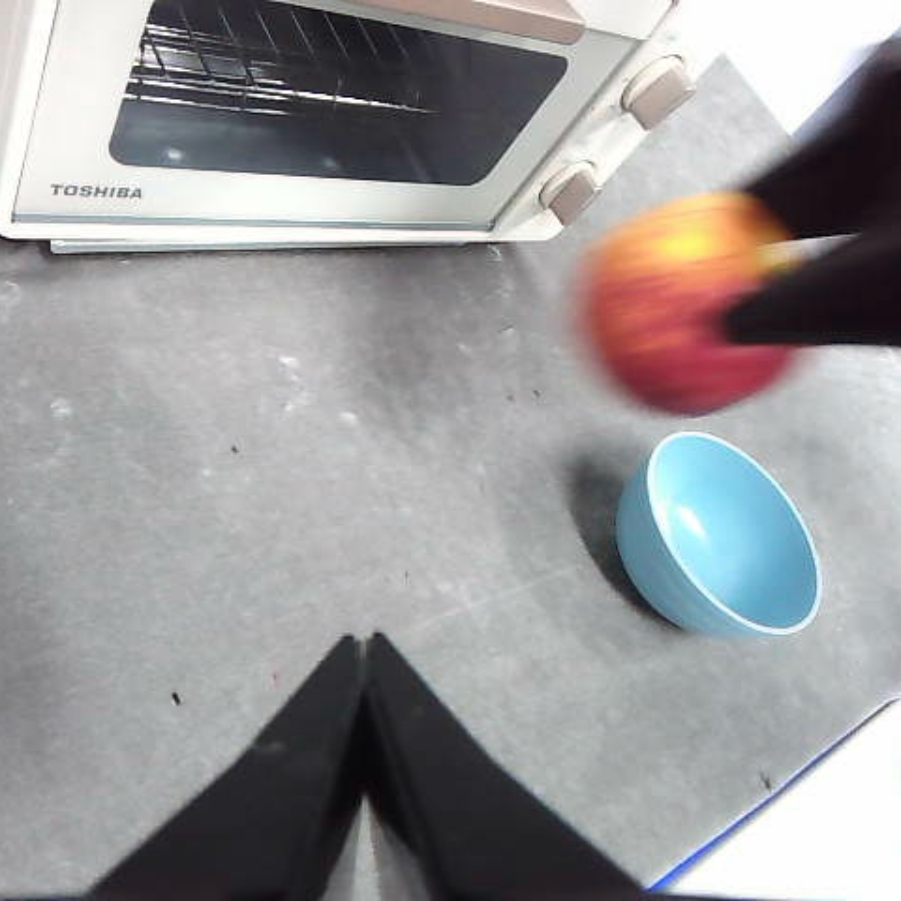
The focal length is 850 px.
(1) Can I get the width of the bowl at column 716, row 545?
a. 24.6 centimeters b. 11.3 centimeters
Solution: b
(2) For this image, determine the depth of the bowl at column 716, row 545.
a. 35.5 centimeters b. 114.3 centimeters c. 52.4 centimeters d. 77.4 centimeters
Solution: c
